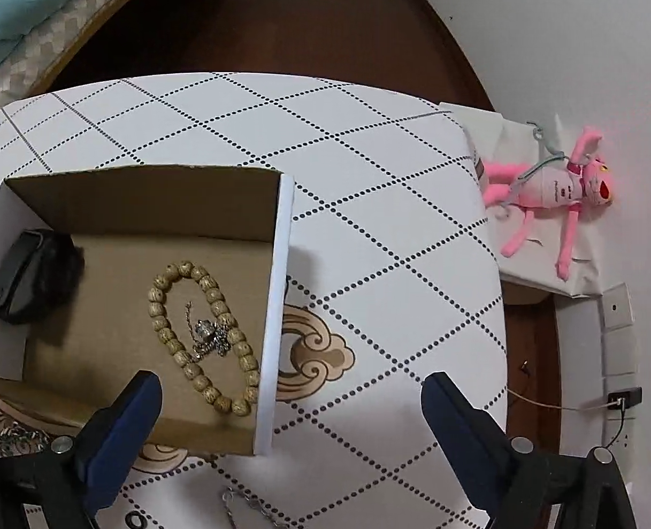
the black wristband @ (26, 277) depth value (centimeters):
12.4
the white table @ (374, 186) depth value (centimeters):
23.2
lens-to-open cardboard box @ (144, 197) distance (centimeters):
15.1
lens-to-pink plush toy @ (561, 186) distance (centimeters):
51.6
depth excess of the spot at (504, 235) over the spot at (343, 276) (centimeters):
34.8
